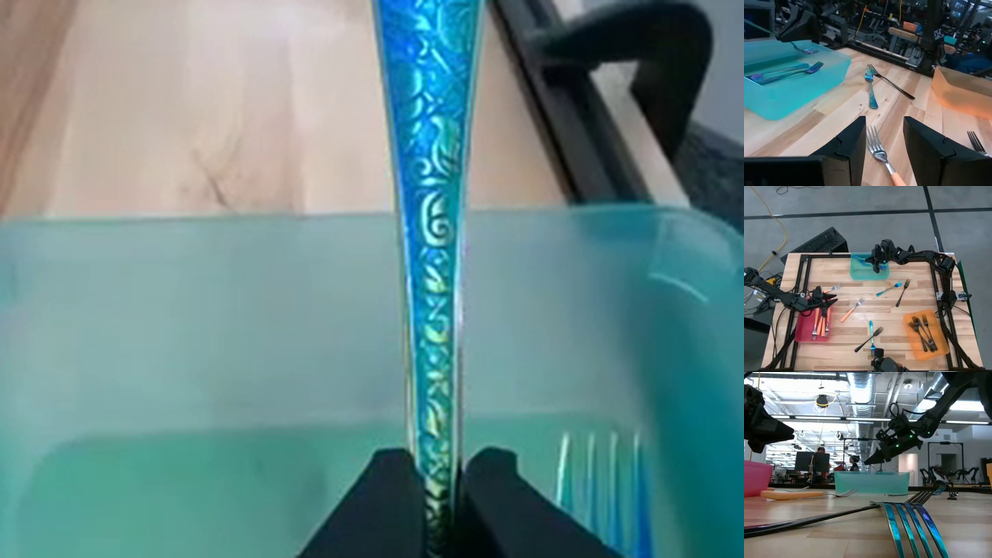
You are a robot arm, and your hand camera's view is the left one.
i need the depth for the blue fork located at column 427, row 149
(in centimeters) The camera is 10.4 centimeters from the blue fork located at column 427, row 149.
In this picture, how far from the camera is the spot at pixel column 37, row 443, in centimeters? Estimated at 22.9 centimeters.
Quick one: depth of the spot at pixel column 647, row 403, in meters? It's roughly 0.235 meters from the lens.
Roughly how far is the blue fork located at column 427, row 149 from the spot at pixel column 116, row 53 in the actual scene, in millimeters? About 313 millimeters apart.
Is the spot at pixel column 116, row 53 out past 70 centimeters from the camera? nope
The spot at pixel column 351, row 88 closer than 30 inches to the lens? yep
